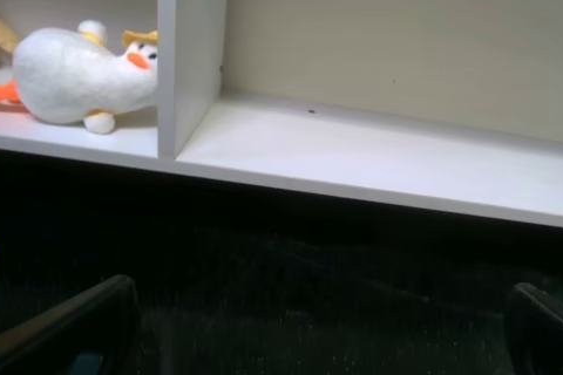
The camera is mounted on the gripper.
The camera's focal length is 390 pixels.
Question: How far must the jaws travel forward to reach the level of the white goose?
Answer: 226 millimetres

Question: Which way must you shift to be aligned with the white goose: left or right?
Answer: left

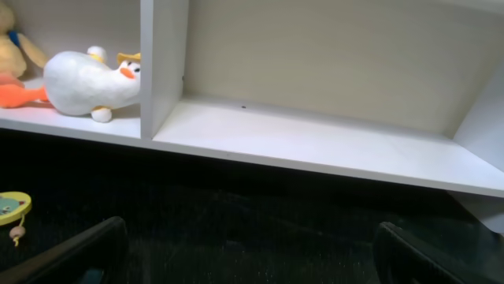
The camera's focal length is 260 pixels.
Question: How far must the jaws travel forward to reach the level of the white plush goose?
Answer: 229 millimetres

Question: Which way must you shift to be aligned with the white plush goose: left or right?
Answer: left

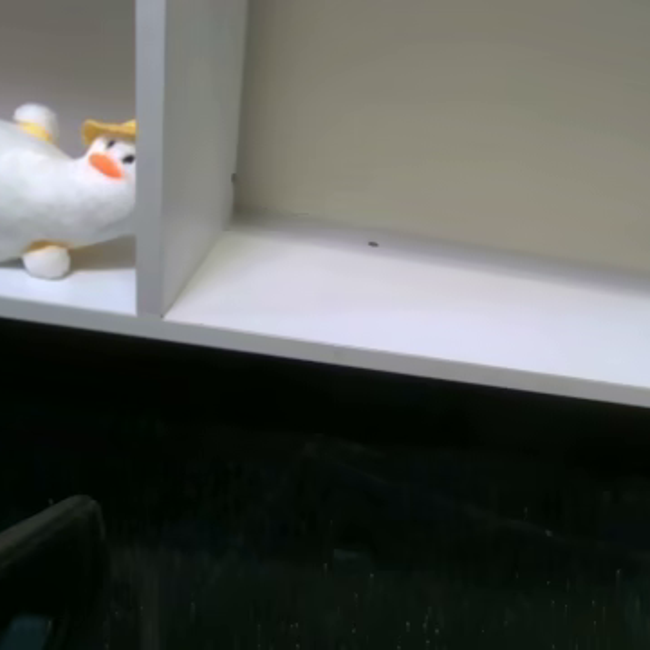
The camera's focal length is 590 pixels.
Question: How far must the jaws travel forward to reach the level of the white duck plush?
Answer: 227 millimetres

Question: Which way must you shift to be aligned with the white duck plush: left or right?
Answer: left

